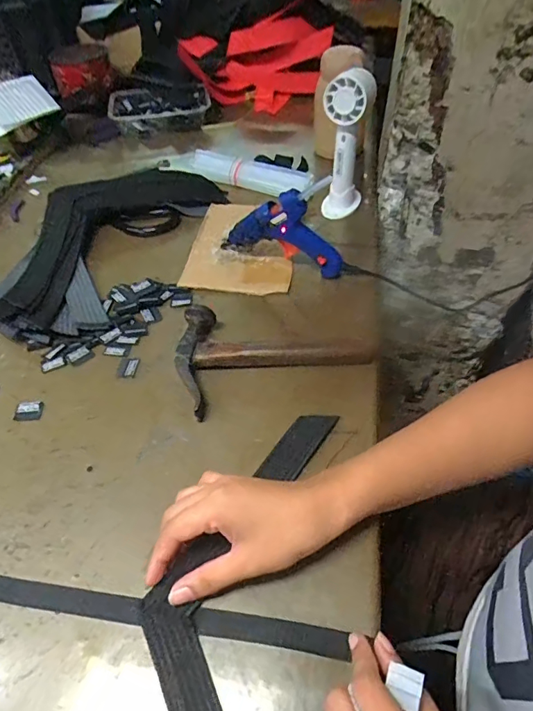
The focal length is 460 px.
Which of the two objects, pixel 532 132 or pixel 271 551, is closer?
pixel 271 551

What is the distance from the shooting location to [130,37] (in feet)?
3.13

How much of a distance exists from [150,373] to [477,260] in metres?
0.44

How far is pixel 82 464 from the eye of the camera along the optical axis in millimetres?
395

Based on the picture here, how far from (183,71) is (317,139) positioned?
0.33m

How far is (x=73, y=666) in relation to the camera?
30.2 cm

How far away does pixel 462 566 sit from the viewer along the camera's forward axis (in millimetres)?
461

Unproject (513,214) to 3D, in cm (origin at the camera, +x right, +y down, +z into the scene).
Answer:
(29.0, -16.5, 53.9)

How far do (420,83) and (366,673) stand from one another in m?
0.51

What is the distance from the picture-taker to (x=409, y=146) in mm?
527

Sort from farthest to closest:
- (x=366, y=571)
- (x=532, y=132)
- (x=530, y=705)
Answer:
(x=532, y=132), (x=366, y=571), (x=530, y=705)

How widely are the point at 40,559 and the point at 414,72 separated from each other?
54.9 centimetres

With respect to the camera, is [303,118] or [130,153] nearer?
[130,153]

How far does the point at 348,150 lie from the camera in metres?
0.58

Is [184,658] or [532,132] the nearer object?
[184,658]

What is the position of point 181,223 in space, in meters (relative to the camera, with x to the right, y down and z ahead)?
(-0.115, -0.178, 0.623)

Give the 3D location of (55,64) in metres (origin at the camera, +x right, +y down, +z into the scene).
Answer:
(-0.392, -0.542, 0.855)

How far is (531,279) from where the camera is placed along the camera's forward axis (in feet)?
1.98

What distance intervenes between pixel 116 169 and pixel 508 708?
2.686ft

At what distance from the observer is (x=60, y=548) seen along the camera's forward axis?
35.0cm

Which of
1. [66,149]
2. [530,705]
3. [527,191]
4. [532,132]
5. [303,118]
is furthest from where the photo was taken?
[303,118]

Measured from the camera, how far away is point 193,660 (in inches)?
11.79

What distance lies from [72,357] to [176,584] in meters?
0.26
